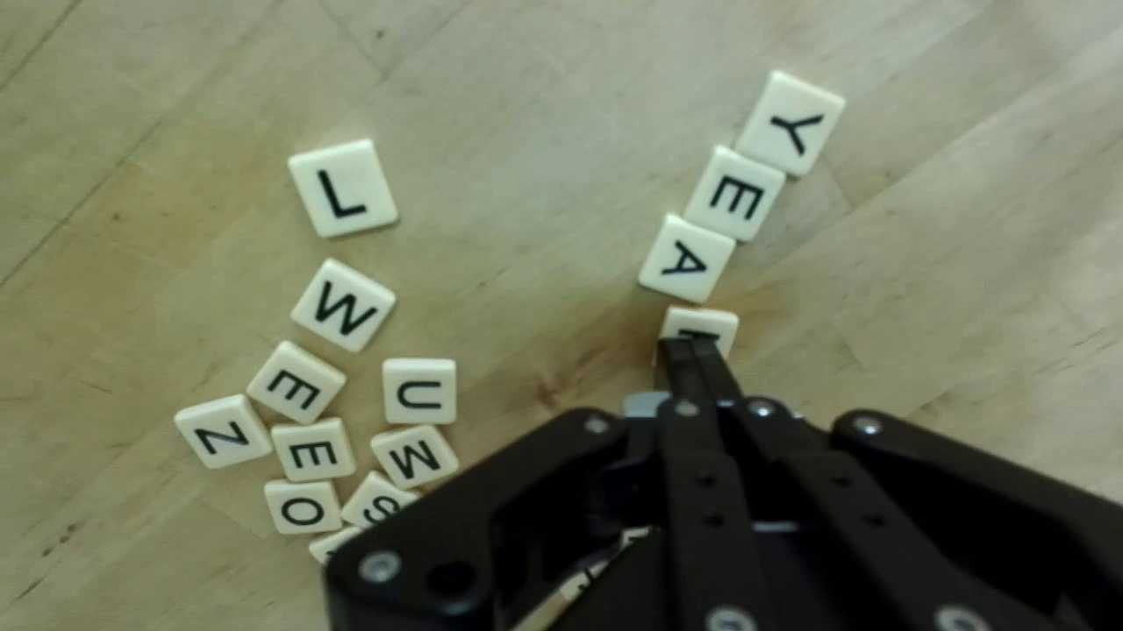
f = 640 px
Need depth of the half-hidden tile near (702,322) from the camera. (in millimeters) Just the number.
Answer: 170
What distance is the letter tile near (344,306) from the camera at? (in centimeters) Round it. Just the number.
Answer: 16
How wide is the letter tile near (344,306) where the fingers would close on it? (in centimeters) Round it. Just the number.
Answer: 2
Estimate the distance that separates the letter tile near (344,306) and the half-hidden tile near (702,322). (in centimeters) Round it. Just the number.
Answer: 9
